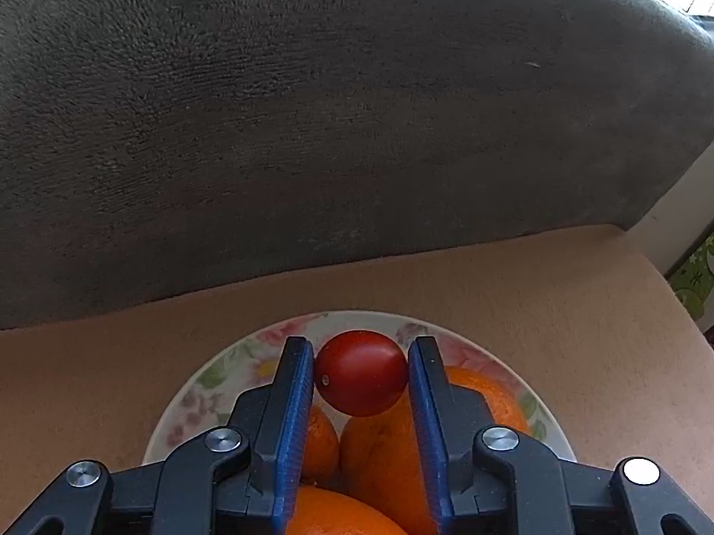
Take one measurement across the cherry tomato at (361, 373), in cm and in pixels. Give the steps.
True size ≈ 2.3 cm
Opposite edges: (361, 330), (361, 417)
Size in the image = 417 − 330 = 87 px
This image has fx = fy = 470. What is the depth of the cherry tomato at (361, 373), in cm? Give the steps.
Depth = focal length × true size / size in the image = 470 × 2.3 / 87 = 12.4 cm
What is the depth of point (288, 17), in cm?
11.4
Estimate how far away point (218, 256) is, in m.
0.183
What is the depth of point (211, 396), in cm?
16.1
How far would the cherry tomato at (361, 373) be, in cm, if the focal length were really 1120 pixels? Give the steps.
Depth = focal length × true size / size in the image = 1120 × 2.3 / 87 = 29.6 cm
